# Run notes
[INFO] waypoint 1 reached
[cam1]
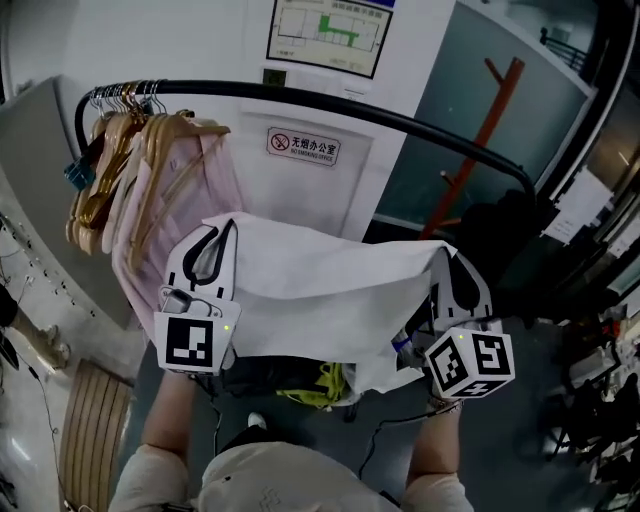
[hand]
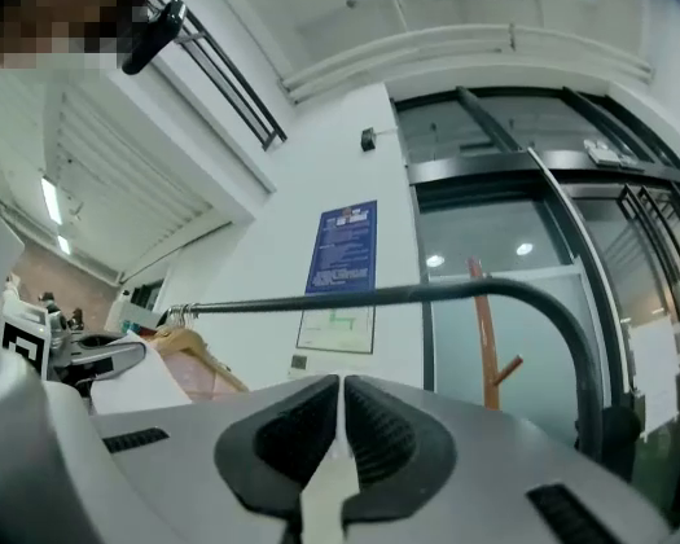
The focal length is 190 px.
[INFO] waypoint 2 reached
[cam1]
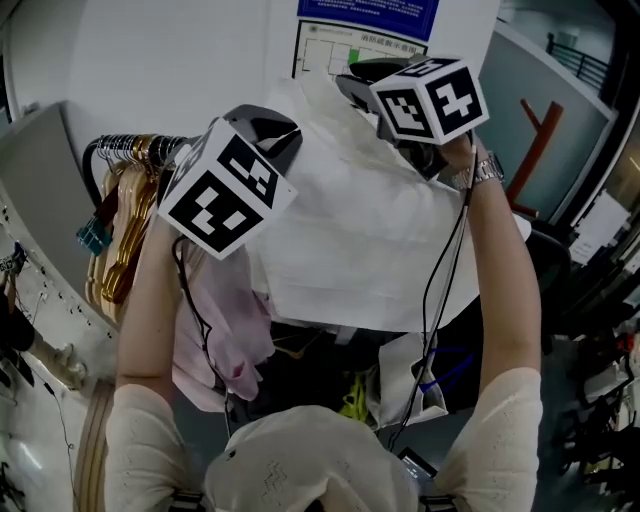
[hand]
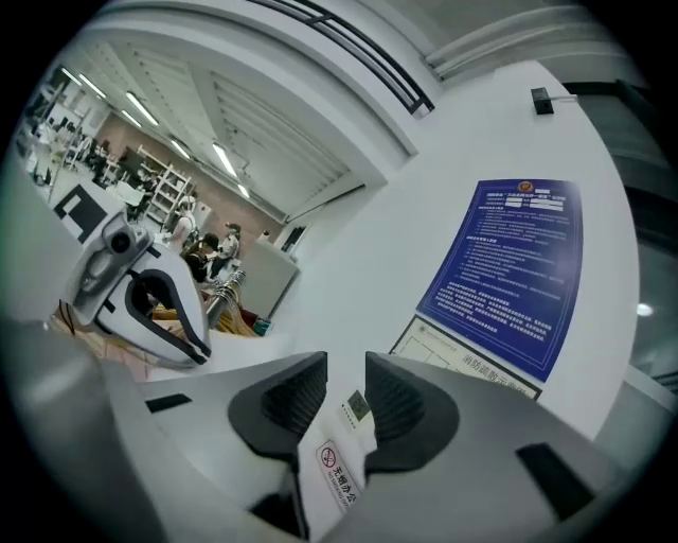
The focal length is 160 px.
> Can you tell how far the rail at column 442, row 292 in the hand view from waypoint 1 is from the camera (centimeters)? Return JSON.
{"value_cm": 20.8}
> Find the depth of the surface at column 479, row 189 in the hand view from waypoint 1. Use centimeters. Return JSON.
{"value_cm": 108.7}
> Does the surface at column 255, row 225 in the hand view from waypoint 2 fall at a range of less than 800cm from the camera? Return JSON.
{"value": true}
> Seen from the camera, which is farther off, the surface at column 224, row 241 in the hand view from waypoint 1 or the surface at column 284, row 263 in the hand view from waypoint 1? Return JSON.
{"value": "surface at column 224, row 241 in the hand view from waypoint 1"}
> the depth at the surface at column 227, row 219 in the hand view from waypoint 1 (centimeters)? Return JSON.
{"value_cm": 150.5}
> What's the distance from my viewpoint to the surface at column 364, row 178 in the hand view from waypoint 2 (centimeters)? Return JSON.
{"value_cm": 102.7}
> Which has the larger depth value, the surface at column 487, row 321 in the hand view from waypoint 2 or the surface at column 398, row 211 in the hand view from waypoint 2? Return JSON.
{"value": "surface at column 398, row 211 in the hand view from waypoint 2"}
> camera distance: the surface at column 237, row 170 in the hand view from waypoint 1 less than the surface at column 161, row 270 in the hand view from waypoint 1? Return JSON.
{"value": true}
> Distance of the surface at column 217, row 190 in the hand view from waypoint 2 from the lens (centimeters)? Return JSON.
{"value_cm": 426.5}
